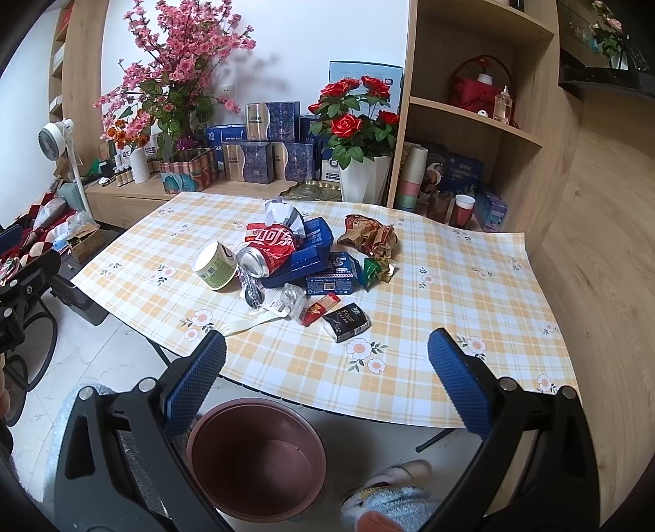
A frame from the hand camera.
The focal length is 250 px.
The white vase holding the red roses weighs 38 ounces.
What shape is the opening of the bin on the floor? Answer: Round
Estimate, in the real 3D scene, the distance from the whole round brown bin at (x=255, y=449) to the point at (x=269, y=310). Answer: 43.9 centimetres
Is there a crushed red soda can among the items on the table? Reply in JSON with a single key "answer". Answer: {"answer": "yes"}
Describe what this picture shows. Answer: A pile of empty packaging and wrappers sits on a table with a checked floral cloth, with a bin on the floor in front, two black gripper arms reaching in, and flowers and boxes along the wall behind.
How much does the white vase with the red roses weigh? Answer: The white vase with the red roses weighs 38 ounces.
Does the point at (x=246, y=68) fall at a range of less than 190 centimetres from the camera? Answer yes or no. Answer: Yes
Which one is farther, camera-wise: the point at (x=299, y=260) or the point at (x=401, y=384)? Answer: The point at (x=299, y=260)
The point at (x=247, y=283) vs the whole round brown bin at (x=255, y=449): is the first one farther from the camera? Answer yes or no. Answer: No
